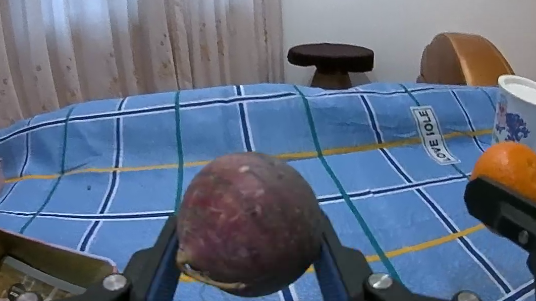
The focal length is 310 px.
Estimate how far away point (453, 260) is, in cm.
18.4
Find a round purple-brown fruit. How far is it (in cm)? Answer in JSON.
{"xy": [249, 215], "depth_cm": 8.4}
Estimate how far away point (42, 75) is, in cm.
84.4
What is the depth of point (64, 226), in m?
0.250
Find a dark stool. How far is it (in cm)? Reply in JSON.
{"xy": [333, 60], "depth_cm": 190.2}
